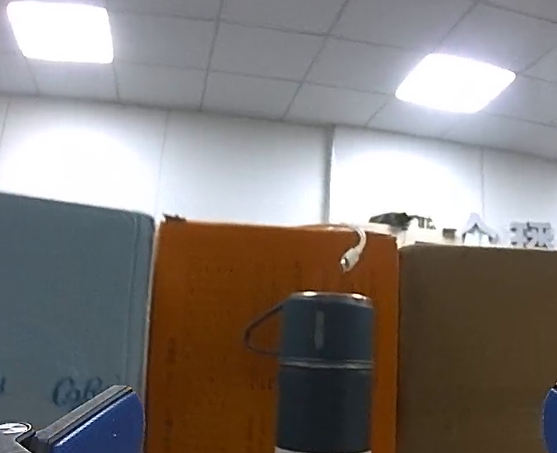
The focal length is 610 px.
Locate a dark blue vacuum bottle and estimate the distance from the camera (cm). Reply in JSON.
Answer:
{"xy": [323, 441], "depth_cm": 37.7}

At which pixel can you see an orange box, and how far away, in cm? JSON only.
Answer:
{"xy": [220, 383], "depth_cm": 44.3}

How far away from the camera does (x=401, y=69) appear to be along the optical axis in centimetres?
344.3

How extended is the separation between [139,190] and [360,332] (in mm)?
3639

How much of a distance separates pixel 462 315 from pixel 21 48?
337.6 centimetres

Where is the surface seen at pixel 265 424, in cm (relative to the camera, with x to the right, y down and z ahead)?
(-1.1, 14.5, 43.6)

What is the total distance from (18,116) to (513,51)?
3141mm

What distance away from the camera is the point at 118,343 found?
1.336 feet

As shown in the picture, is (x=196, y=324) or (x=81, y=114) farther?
(x=81, y=114)

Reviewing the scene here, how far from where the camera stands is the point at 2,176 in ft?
12.248

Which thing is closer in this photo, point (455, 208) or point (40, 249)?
point (40, 249)

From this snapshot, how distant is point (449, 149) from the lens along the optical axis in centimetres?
430.8

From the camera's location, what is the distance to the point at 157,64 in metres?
3.554

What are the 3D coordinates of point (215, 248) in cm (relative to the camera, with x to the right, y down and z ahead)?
(-4.7, 1.6, 46.4)

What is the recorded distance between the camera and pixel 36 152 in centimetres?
383.0

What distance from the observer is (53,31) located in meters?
3.075

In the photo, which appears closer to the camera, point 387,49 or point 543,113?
point 387,49

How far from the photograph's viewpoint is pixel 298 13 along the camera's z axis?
2.969 m

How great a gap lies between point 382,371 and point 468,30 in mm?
2877
